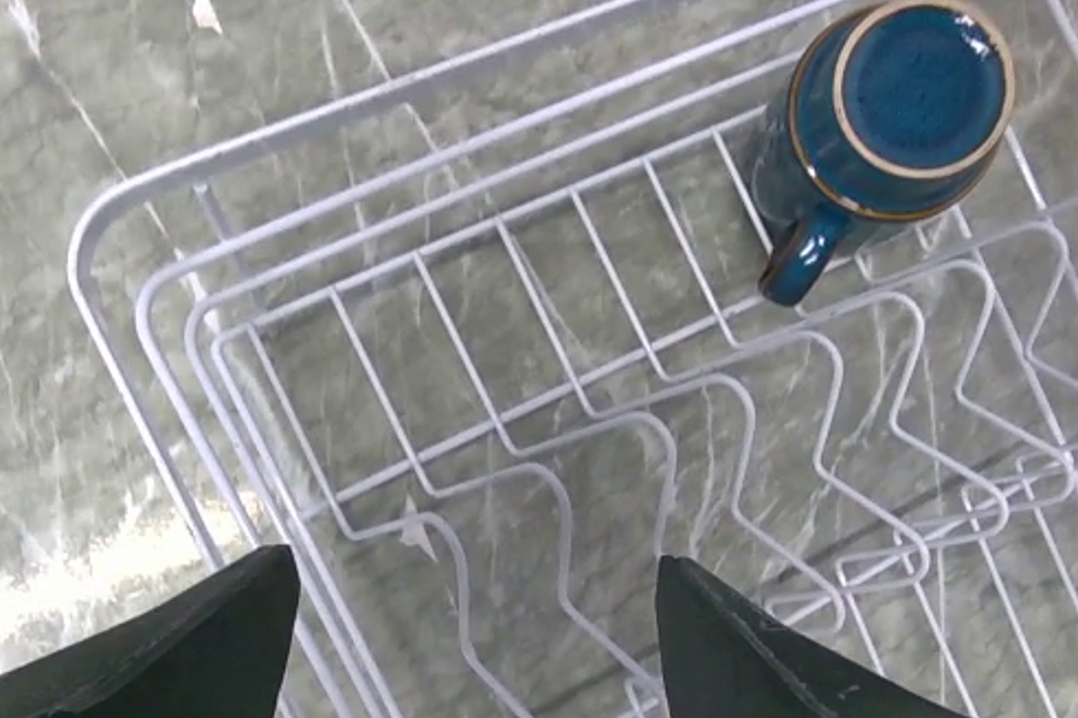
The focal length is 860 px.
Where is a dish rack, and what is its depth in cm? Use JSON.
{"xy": [484, 372], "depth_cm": 31.3}
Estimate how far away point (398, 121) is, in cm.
31.1
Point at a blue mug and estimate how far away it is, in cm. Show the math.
Location: (890, 119)
Edge pixels: (807, 48), (917, 220)
Apparent size = √((917 - 807)² + (220 - 48)²) = 204 px
Physical size ≈ 6.0 cm
Distance = focal length · physical size / apparent size = 860 · 6.0 / 204 = 25.3 cm
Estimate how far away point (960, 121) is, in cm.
23.6
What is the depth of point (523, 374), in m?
0.32
